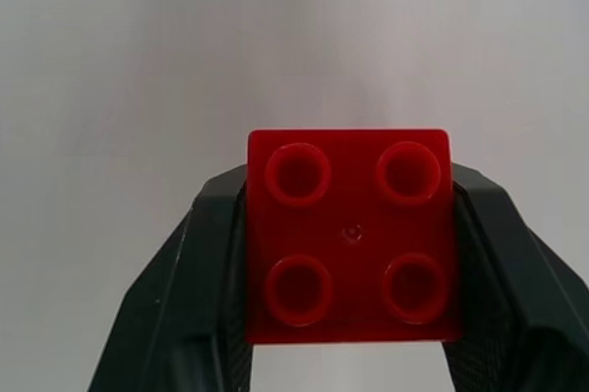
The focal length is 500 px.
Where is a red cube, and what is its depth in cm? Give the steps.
Pixel: (354, 262)
Endpoints: (352, 131), (354, 341)
Size in the image = sqrt((354 - 352)^2 + (341 - 131)^2) = 210 px
Real size ≈ 3.1 cm
Distance = focal length * real size / size in the image = 500 * 3.1 / 210 = 7.4 cm
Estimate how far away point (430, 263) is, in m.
0.071
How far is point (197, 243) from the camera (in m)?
0.066
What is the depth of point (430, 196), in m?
0.074
